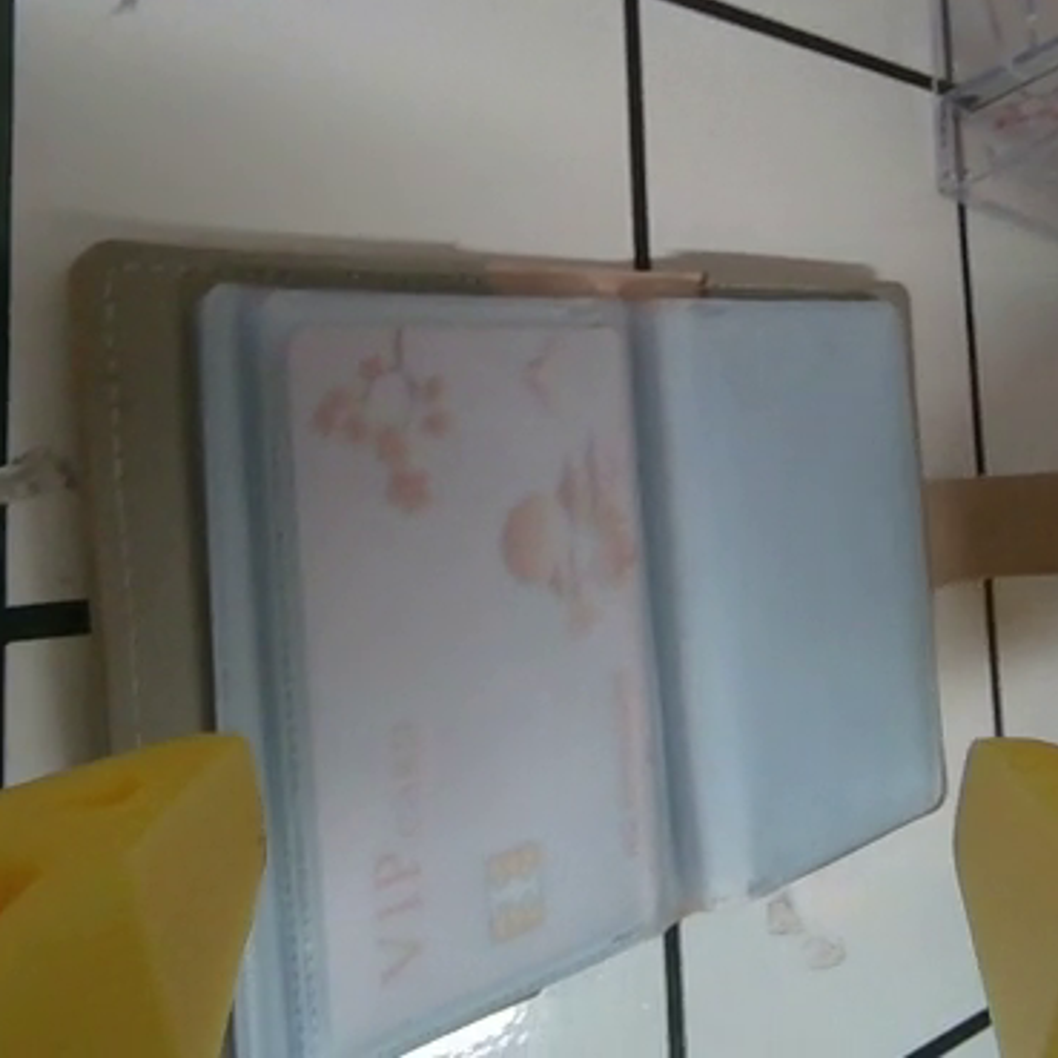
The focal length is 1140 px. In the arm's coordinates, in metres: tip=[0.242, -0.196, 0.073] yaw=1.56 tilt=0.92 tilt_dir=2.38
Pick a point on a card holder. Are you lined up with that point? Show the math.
Card holder: pixel (543, 514)
Spot straight below the gripper: (297, 718)
Error right in the picture ≈ 0.036 m
Error up in the picture ≈ 0.024 m
Picture right, in the arm's axes = (cos(yaw), sin(yaw)) = (cos(1.56), sin(1.56)) = (0.011, 1.000)
Picture up, in the arm's axes = (-sin(yaw), cos(yaw)) = (-1.000, 0.011)
Move = error right × picture right + error up × picture up = 0.036 × (0.011, 1.000) + 0.024 × (-1.000, 0.011) = (-0.024, 0.036) m
New position = tip + move = (0.242, -0.196) + (-0.024, 0.036) = (0.218, -0.160) m
Length of the move = √((-0.024)² + 0.036²) = 0.043 m
Lined up (within 0.02 m)? 0.043 ≥ 0.02, so no
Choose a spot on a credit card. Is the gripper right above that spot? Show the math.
Credit card: pixel (451, 629)
Spot straight below the gripper: (297, 718)
Error right in the picture ≈ 0.021 m
Error up in the picture ≈ 0.009 m
Picture right, in the arm's axes = (cos(yaw), sin(yaw)) = (cos(1.56), sin(1.56)) = (0.011, 1.000)
Picture up, in the arm's axes = (-sin(yaw), cos(yaw)) = (-1.000, 0.011)
Move = error right × picture right + error up × picture up = 0.021 × (0.011, 1.000) + 0.009 × (-1.000, 0.011) = (-0.009, 0.021) m
New position = tip + move = (0.242, -0.196) + (-0.009, 0.021) = (0.233, -0.175) m
Length of the move = √((-0.009)² + 0.021²) = 0.023 m
Lined up (within 0.02 m)? 0.023 ≥ 0.02, so no
